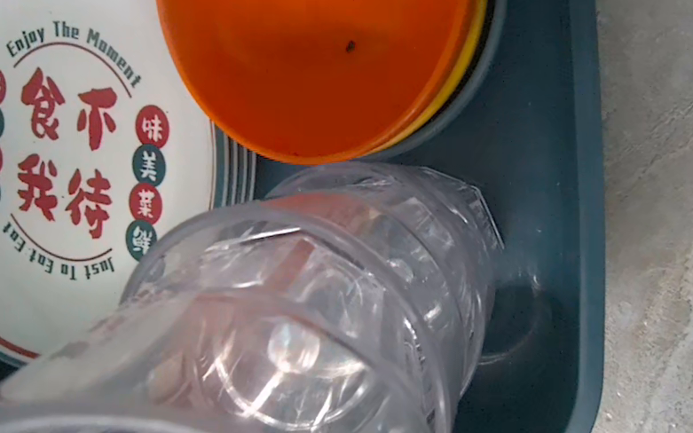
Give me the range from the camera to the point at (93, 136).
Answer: 12 inches.
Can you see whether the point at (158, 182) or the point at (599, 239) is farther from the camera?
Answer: The point at (158, 182).
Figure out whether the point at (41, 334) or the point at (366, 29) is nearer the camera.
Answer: The point at (366, 29).
